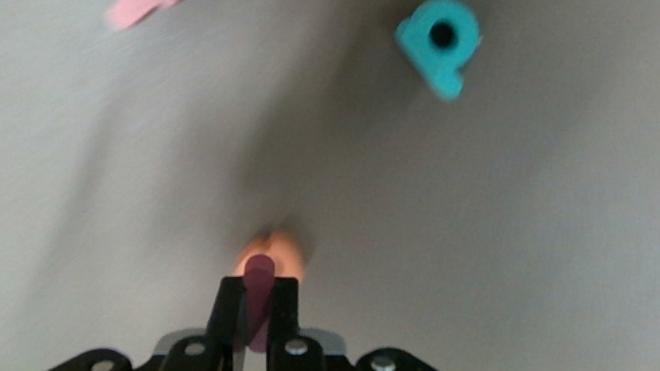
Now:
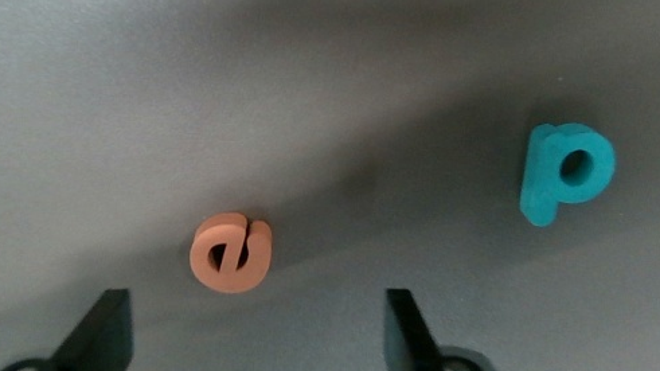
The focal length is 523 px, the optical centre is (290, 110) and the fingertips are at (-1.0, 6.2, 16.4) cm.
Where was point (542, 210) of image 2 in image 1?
[447, 82]
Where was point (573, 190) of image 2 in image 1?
[456, 52]
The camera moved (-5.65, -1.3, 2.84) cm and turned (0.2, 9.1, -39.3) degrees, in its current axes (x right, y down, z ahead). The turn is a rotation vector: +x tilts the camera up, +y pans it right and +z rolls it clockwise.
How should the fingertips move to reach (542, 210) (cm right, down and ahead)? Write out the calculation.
Same point in image 1: (447, 82)
Lens distortion: small
With the camera's turn undone = (447, 82) rotated by (-0.2, -9.1, 39.3) degrees = (348, 160)
Disparity in x = 348 - 542 = -194 px
Pixels from centre = 348 - 290 = 58 px
Depth = (focal length × move right - pixels from centre × move ahead) / disparity = (523 × (-5.65) - 58 × 2.84) / (-194) = (-2954.95 - 164.72) / (-194) = -3119.67 / (-194) = 16.1 cm
Right of the camera = (x - centre x) × depth / focal length = (542 - 290) × 16.1 / 523 = 7.8 cm
Down from the camera = (y - centre y) × depth / focal length = (210 - 110) × 16.1 / 523 = 3.1 cm
From the fingertips = (right, down, depth) - fingertips = (7.8, 3.1, 16.1) - (-1.0, 6.2, 16.4) = (8.8, -3.1, -0.3) cm
Between the fingers? no
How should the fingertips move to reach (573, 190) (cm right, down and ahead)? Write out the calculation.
Same point in image 1: (456, 52)
Lens distortion: small
With the camera's turn undone = (456, 52) rotated by (-0.2, -9.1, 39.3) degrees = (373, 143)
Disparity in x = 373 - 573 = -200 px
Pixels from centre = 373 - 290 = 83 px
Depth = (focal length × move right - pixels from centre × move ahead) / disparity = (523 × (-5.65) - 83 × 2.84) / (-200) = (-2954.95 - 235.72) / (-200) = -3190.67 / (-200) = 16.0 cm
Right of the camera = (x - centre x) × depth / focal length = (573 - 290) × 16.0 / 523 = 8.7 cm
Down from the camera = (y - centre y) × depth / focal length = (190 - 110) × 16.0 / 523 = 2.4 cm
From the fingertips = (right, down, depth) - fingertips = (8.7, 2.4, 16.0) - (-1.0, 6.2, 16.4) = (9.7, -3.8, -0.4) cm
Between the fingers? no
